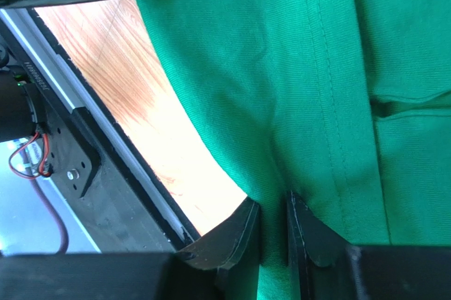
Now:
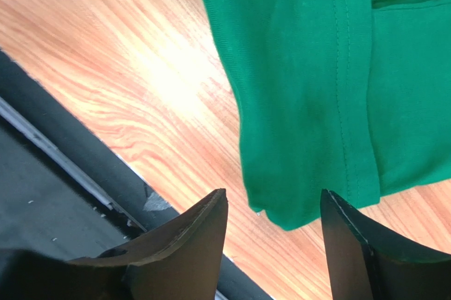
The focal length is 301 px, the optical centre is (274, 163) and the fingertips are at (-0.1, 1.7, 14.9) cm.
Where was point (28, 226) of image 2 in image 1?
[132, 233]
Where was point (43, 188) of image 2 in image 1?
[137, 210]
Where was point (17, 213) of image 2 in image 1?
[127, 224]
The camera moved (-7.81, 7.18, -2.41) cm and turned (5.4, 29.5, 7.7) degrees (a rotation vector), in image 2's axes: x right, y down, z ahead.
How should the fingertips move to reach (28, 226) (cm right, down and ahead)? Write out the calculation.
In image 1: (132, 233)
Lens distortion: small
With the camera's turn undone = (132, 233) rotated by (-5.4, -29.5, -7.7) degrees = (-142, 359)
Parallax in x = -142 - 28 = -170 px
Pixels from centre = -142 - 274 = -416 px
Depth = (focal length · move right - pixels from centre · move ahead) / parallax = (301 · (-7.81) - (-416) · (-2.41)) / (-170) = (-2350.81 - 1002.56) / (-170) = -3353.37 / (-170) = 19.7 cm
Right of the camera ≈ -16.4 cm
Down from the camera ≈ 4.2 cm
From the fingertips = (right, down, depth) - fingertips = (-16.4, 4.2, 19.7) - (-0.1, 1.7, 14.9) = (-16.3, 2.5, 4.8) cm
Between the fingers? no
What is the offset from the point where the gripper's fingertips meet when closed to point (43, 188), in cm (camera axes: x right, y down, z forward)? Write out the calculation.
In image 1: (137, 210)
Lens distortion: small
With the camera's turn undone = (137, 210) rotated by (-5.4, -29.5, -7.7) degrees = (-132, 318)
Parallax in x = -132 - 43 = -175 px
Pixels from centre = -132 - 274 = -406 px
Depth = (focal length · move right - pixels from centre · move ahead) / parallax = (301 · (-7.81) - (-406) · (-2.41)) / (-175) = (-2350.81 - 978.46) / (-175) = -3329.27 / (-175) = 19.0 cm
Right of the camera ≈ -14.8 cm
Down from the camera ≈ 1.6 cm
From the fingertips = (right, down, depth) - fingertips = (-14.8, 1.6, 19.0) - (-0.1, 1.7, 14.9) = (-14.7, -0.1, 4.1) cm
Between the fingers? no
